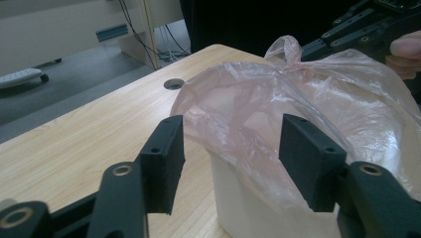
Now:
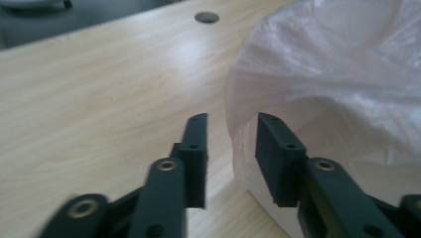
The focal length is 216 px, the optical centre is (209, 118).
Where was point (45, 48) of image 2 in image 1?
[35, 135]
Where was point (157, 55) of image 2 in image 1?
[136, 124]
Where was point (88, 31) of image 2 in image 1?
[73, 113]
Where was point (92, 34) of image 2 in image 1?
[77, 115]
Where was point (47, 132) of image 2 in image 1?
hidden
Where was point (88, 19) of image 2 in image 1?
[66, 89]
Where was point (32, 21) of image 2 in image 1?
[9, 100]
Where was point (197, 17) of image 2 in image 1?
[165, 84]
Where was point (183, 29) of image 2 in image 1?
[155, 97]
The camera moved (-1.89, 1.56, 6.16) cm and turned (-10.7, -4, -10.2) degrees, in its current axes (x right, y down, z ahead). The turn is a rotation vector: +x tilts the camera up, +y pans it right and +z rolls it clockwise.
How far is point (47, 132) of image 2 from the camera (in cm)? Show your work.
Match in image 1: hidden, so can't triangulate
Estimated depth ≈ 24.3 cm
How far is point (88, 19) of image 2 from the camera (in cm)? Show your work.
Match in image 1: (66, 89)
Lens distortion: small
With the camera's turn undone = (66, 89) rotated by (10.7, 4, 10.2) degrees = (91, 24)
Parallax in y = 24 - 19 = 5 px, too small to triangulate
Estimated depth ≈ 156.9 cm
